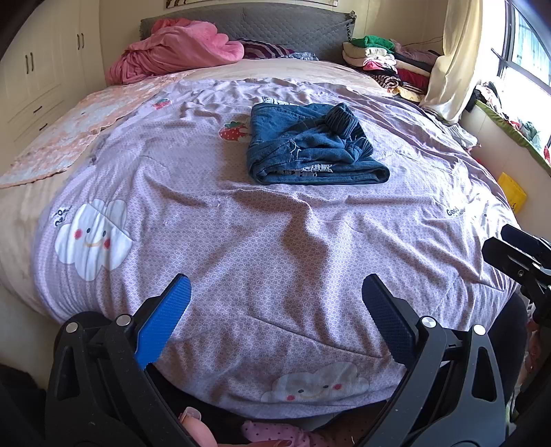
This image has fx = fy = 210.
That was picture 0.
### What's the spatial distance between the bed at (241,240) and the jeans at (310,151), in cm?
11.9 cm

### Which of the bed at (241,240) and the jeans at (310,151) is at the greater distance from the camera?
the jeans

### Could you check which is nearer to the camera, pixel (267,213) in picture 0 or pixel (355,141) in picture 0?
pixel (267,213) in picture 0

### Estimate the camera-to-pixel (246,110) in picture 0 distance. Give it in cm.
37.2 cm

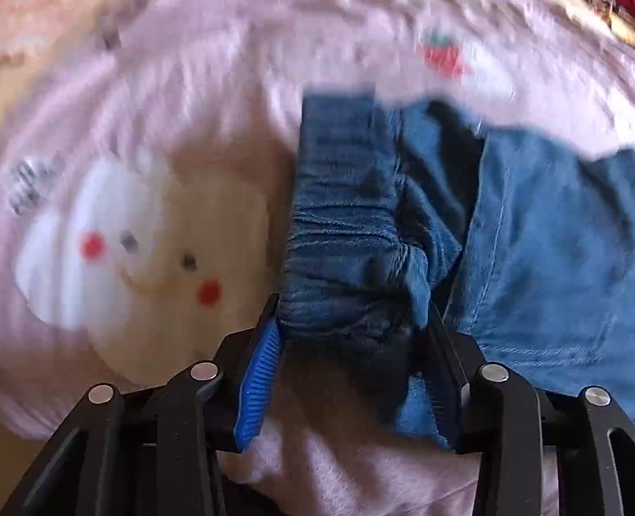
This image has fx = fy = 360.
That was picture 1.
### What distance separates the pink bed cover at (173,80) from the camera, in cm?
19.5 cm

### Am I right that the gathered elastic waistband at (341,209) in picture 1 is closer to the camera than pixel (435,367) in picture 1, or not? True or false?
false

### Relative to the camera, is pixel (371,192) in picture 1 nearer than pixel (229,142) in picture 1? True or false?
true

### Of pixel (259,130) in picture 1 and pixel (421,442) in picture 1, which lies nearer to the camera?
pixel (421,442) in picture 1

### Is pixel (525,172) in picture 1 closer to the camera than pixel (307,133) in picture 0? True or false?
true

